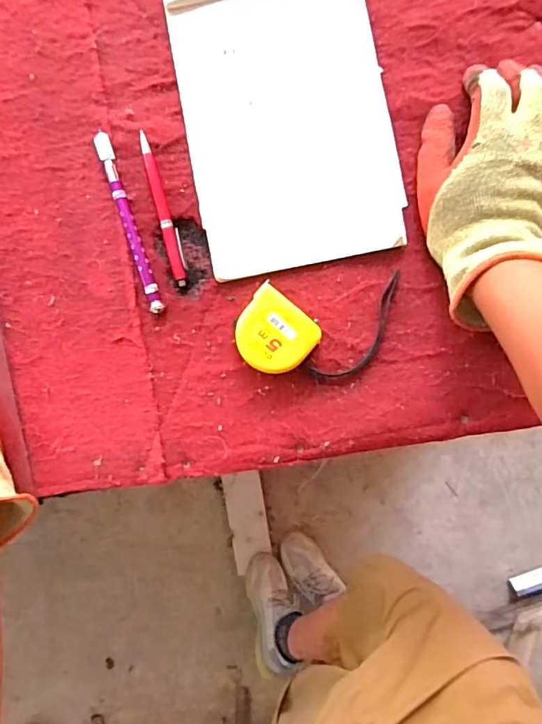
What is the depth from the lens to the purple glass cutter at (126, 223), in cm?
44.7
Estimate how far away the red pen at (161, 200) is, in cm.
44.8
